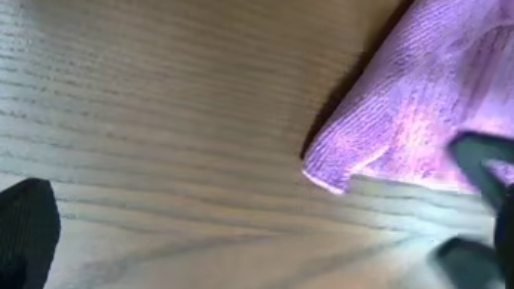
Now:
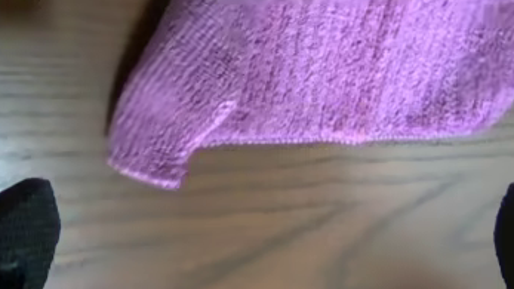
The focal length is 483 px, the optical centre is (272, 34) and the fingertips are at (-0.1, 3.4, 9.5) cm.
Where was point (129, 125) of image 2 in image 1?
[323, 151]
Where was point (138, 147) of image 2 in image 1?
[325, 165]
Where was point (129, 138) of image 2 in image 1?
[321, 159]
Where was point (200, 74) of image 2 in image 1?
[375, 128]
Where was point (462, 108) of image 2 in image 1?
[508, 176]
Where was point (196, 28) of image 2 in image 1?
[378, 101]
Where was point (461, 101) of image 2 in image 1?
[509, 169]
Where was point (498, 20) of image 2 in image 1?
out of view
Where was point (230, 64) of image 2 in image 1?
[391, 124]
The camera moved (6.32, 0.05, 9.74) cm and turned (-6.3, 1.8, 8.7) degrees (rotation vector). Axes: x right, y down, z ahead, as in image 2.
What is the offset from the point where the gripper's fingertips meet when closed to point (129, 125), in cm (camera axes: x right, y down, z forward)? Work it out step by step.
Same point in image 1: (323, 151)
Lens distortion: small
With the camera's turn undone = (323, 151) rotated by (6.3, -1.8, -8.7) degrees = (320, 88)
Shift in x = 320 - 129 = 191 px
Pixels from centre = 320 - 272 = 48 px
Depth = (focal length × move right - pixels from centre × move ahead) / shift = (483 × 6.32 - 48 × 9.74) / 191 = (3052.56 - 467.52) / 191 = 2585.04 / 191 = 13.5 cm
Right of the camera = (x - centre x) × depth / focal length = (129 - 272) × 13.5 / 483 = -4.0 cm
Down from the camera = (y - centre y) × depth / focal length = (125 - 34) × 13.5 / 483 = 2.5 cm
From the fingertips = (right, down, depth) - fingertips = (-4.0, 2.5, 13.5) - (-0.1, 3.4, 9.5) = (-3.9, -0.9, 4.0) cm
Would the fingertips close on that exact spot? no
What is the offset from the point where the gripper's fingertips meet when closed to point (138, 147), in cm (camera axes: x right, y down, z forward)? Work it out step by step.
Same point in image 1: (325, 165)
Lens distortion: small
With the camera's turn undone = (325, 165) rotated by (6.3, -1.8, -8.7) degrees = (323, 101)
Shift in x = 323 - 138 = 185 px
Pixels from centre = 323 - 272 = 51 px
Depth = (focal length × move right - pixels from centre × move ahead) / shift = (483 × 6.32 - 51 × 9.74) / 185 = (3052.56 - 496.74) / 185 = 2555.82 / 185 = 13.8 cm
Right of the camera = (x - centre x) × depth / focal length = (138 - 272) × 13.8 / 483 = -3.8 cm
Down from the camera = (y - centre y) × depth / focal length = (147 - 34) × 13.8 / 483 = 3.2 cm
From the fingertips = (right, down, depth) - fingertips = (-3.8, 3.2, 13.8) - (-0.1, 3.4, 9.5) = (-3.7, -0.2, 4.3) cm
Would the fingertips close on that exact spot? no
